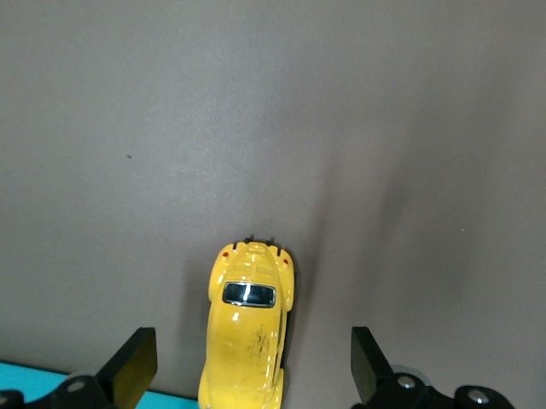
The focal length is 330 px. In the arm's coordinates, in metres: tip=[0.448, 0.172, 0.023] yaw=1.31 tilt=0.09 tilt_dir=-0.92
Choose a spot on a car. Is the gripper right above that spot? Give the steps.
Car: pixel (247, 332)
Spot straight below the gripper: (254, 333)
Offset right in the image ≈ -0.003 m
Offset up in the image ≈ 0.001 m
Image right, in the arm's axes = (cos(yaw), sin(yaw)) = (cos(1.31), sin(1.31)) = (0.258, 0.966)
Image up, in the arm's axes = (-sin(yaw), cos(yaw)) = (-0.966, 0.258)
Move = offset right × image right + offset up × image up = -0.003 × (0.258, 0.966) + 0.001 × (-0.966, 0.258) = (-0.002, -0.003) m
Goal = tip + move = (0.448, 0.172) + (-0.002, -0.003) = (0.446, 0.169) m
Length of the move = √((-0.002)² + (-0.003)²) = 0.004 m
Lined up (within 0.02 m)? 0.004 < 0.02, so yes
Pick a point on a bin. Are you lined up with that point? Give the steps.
Bin: pixel (35, 385)
Spot straight below the gripper: (254, 333)
Offset right in the image ≈ -0.132 m
Offset up in the image ≈ -0.042 m
Image right, in the arm's axes = (cos(yaw), sin(yaw)) = (cos(1.31), sin(1.31)) = (0.258, 0.966)
Image up, in the arm's axes = (-sin(yaw), cos(yaw)) = (-0.966, 0.258)
Move = offset right × image right + offset up × image up = -0.132 × (0.258, 0.966) + (-0.042) × (-0.966, 0.258) = (0.007, -0.138) m
Goal = tip + move = (0.448, 0.172) + (0.007, -0.138) = (0.455, 0.034) m
Length of the move = √(0.007² + (-0.138)²) = 0.138 m
Lined up (within 0.02 m)? 0.138 ≥ 0.02, so no
